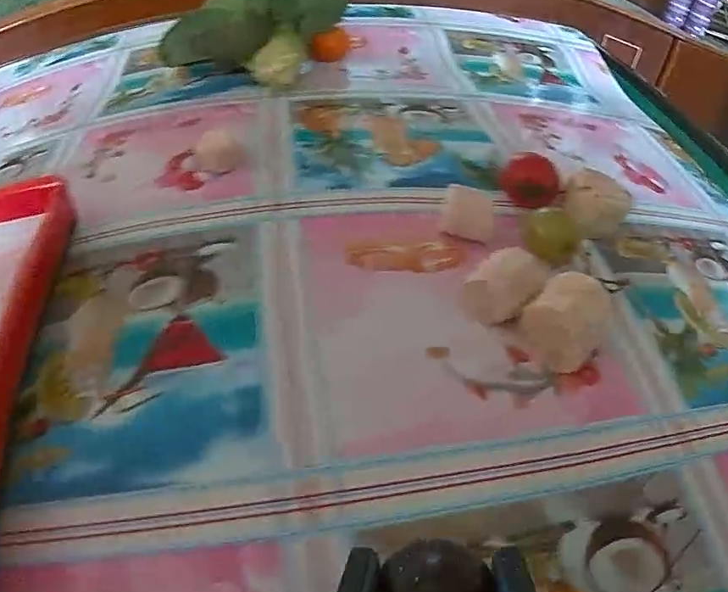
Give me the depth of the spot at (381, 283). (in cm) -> 21.4 centimetres
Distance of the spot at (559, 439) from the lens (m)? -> 0.166 metres
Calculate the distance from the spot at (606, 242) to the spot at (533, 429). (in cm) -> 13.3 centimetres
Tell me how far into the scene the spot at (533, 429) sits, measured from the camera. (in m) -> 0.168 metres
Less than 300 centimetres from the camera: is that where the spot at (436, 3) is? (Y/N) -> Y
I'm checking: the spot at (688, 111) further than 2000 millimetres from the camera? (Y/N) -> N
